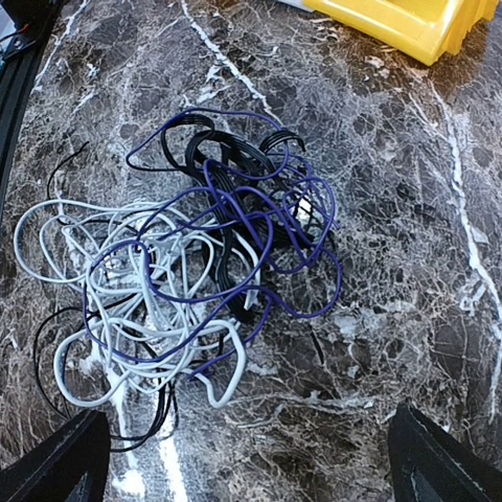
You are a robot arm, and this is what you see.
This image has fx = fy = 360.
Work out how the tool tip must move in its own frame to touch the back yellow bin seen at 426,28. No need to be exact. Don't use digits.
one hundred twenty-one millimetres to the right, one hundred forty-two millimetres up, one hundred seventy-six millimetres forward
